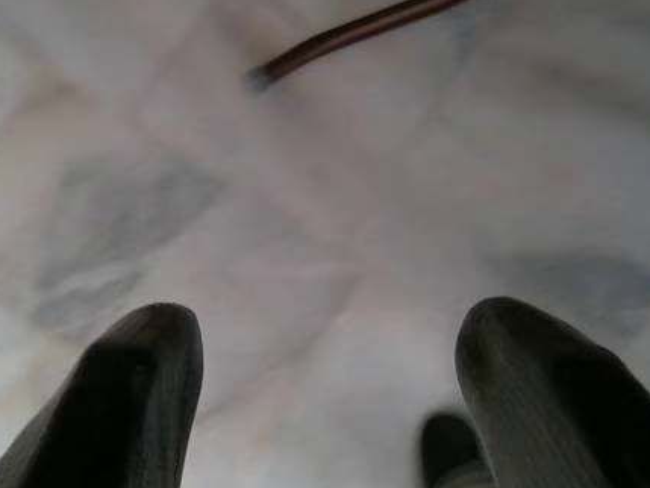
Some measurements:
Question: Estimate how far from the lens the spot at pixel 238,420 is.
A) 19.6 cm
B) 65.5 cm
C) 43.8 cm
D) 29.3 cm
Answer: B

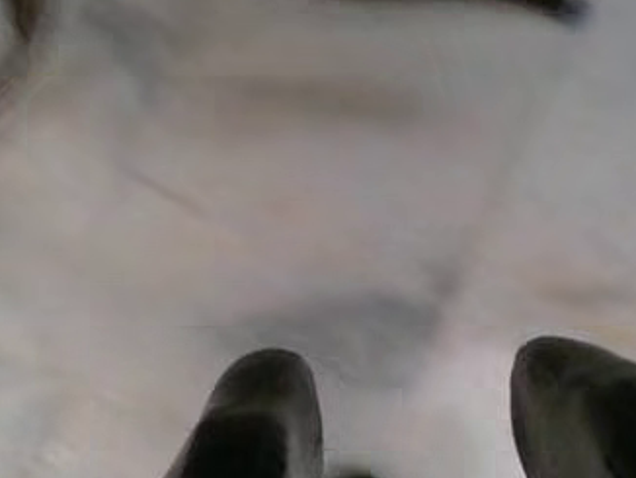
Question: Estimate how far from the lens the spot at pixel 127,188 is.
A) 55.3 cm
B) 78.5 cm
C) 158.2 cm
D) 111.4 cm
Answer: B

